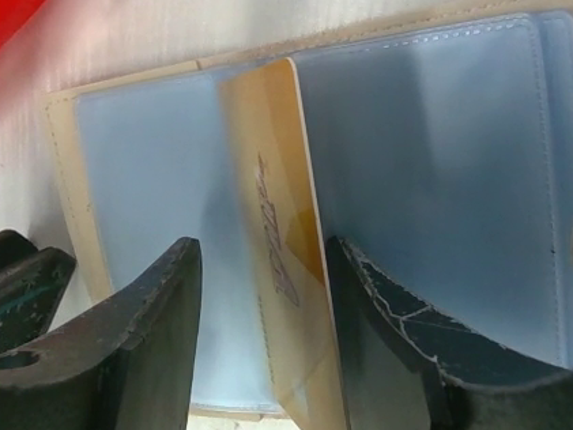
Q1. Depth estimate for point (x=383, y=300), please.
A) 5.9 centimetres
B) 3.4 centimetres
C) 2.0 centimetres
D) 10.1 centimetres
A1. D)

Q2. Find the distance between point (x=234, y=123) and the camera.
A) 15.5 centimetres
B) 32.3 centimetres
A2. A)

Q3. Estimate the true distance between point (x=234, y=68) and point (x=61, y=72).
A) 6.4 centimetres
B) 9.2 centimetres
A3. A)

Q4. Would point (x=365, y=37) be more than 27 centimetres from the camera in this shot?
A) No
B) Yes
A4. A)

